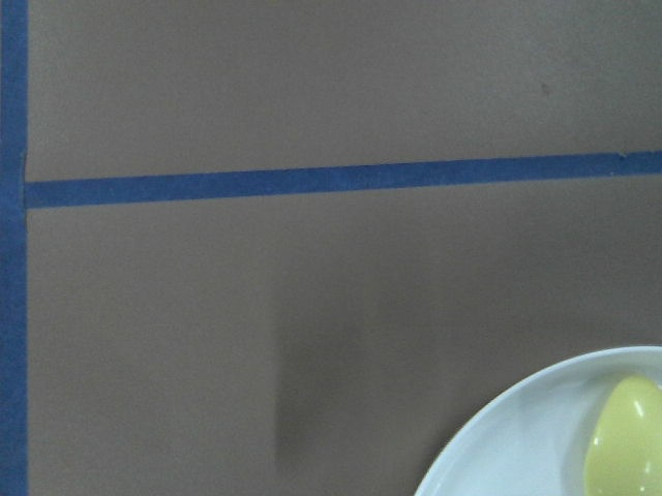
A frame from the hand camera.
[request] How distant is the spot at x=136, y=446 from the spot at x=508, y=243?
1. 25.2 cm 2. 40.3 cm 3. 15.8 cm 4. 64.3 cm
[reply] 3. 15.8 cm
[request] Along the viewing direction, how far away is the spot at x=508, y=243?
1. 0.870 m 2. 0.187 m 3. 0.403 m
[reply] 2. 0.187 m
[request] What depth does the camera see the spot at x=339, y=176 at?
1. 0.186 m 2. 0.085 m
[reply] 1. 0.186 m
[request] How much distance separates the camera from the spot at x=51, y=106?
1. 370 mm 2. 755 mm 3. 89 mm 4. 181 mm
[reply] 4. 181 mm
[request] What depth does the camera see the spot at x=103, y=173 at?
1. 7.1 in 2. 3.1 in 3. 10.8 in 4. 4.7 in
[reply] 1. 7.1 in
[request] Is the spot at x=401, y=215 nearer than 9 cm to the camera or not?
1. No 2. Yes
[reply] 1. No
